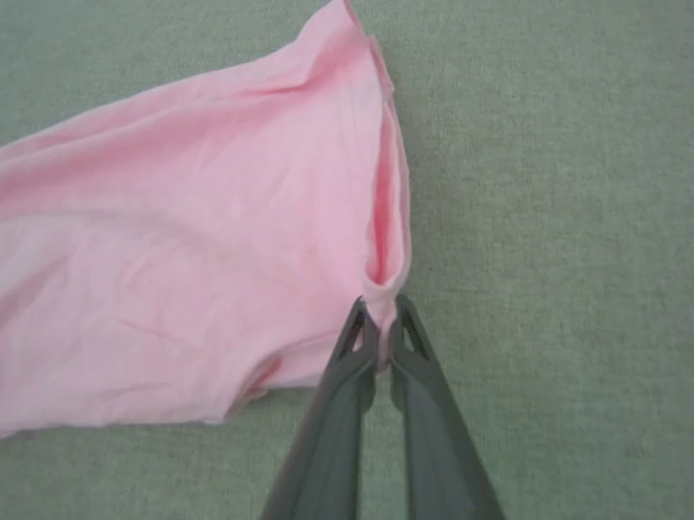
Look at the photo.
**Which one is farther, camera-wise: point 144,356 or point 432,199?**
Between point 144,356 and point 432,199, the object deeper in the scene is point 432,199.

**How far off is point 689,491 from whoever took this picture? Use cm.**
Point 689,491 sits 10.3 cm from the camera.

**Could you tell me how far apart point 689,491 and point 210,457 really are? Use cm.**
The actual distance between point 689,491 and point 210,457 is close to 16.8 cm.

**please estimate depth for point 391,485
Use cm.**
In camera coordinates, point 391,485 has a depth of 12.2 cm.

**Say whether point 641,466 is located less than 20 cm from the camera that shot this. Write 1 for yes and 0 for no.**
1

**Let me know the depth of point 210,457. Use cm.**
The distance between the lens and point 210,457 is 13.6 cm.

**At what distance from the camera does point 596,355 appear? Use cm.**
The camera sees point 596,355 at a depth of 12.0 cm.

